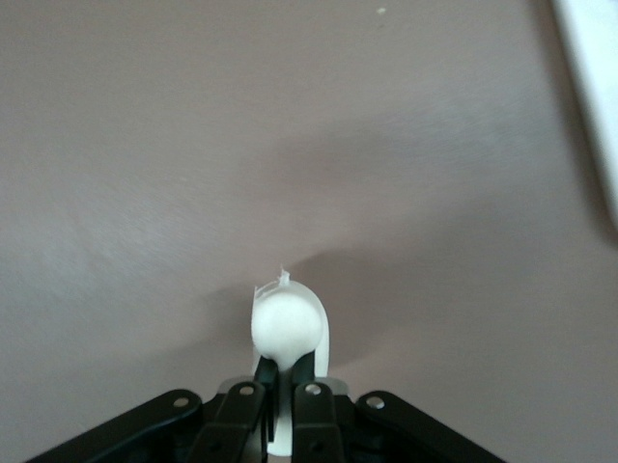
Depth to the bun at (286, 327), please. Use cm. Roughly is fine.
14 cm
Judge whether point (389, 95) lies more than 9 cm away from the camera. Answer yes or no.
yes
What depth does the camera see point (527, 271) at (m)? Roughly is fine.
0.21 m
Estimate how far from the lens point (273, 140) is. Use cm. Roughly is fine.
19 cm
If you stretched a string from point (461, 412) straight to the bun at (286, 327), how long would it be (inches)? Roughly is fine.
5 in
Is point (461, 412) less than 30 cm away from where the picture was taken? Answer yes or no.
yes
